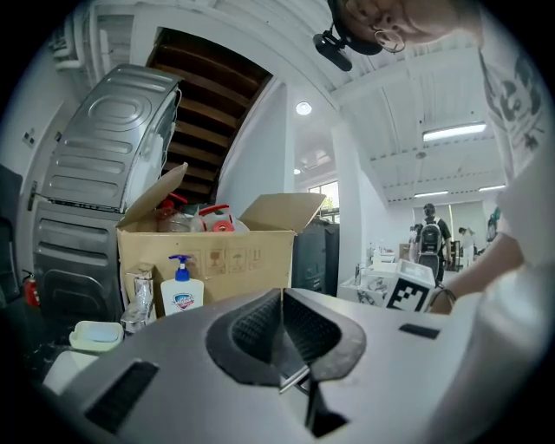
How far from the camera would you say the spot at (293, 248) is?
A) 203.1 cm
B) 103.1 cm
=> B) 103.1 cm
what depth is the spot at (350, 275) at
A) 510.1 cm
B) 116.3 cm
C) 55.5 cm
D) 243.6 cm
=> B) 116.3 cm
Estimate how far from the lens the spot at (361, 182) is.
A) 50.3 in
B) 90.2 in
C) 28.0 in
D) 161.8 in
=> A) 50.3 in
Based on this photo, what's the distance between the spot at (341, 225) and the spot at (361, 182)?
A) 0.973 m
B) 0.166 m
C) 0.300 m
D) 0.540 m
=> D) 0.540 m
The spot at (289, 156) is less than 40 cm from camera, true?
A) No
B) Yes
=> A) No
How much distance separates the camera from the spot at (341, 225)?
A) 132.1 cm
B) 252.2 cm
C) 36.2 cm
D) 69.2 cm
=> A) 132.1 cm
